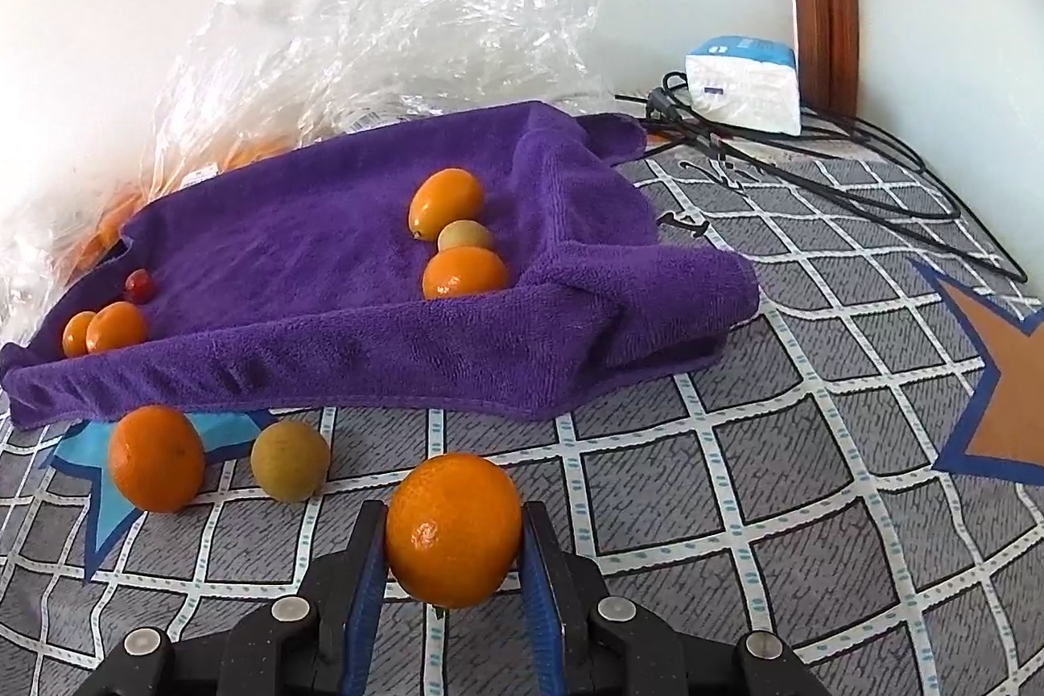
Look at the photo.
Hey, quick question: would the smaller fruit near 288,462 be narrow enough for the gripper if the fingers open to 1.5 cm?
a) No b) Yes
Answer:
a
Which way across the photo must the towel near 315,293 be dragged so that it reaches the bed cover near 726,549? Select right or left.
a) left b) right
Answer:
b
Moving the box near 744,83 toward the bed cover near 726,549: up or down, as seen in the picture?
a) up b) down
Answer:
b
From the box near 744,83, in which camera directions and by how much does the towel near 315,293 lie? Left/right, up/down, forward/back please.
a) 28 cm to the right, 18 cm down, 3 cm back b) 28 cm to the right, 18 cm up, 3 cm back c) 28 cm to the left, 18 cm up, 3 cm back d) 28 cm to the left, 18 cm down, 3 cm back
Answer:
d
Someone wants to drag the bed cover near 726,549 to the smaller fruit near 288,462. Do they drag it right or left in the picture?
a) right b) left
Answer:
b
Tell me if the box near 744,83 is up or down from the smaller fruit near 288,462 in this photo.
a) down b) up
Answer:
b
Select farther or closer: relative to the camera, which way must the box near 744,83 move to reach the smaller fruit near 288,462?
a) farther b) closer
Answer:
b
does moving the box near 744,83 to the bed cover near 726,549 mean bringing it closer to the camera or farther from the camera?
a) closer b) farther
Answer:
a
